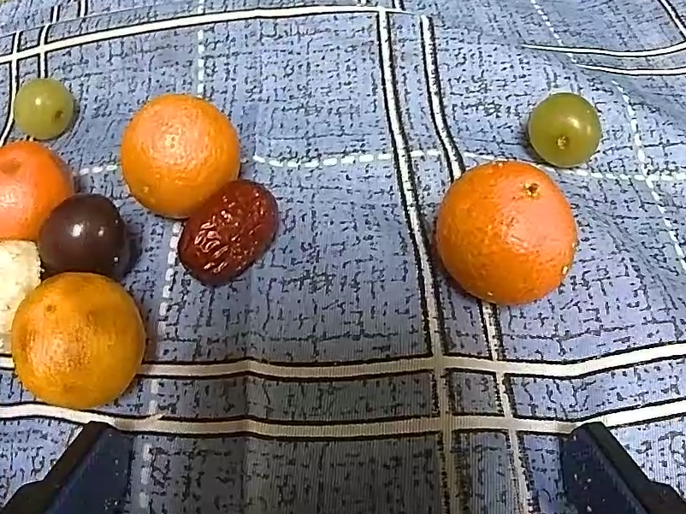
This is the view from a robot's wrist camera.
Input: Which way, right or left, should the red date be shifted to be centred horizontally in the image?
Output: right
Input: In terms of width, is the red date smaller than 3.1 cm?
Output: yes
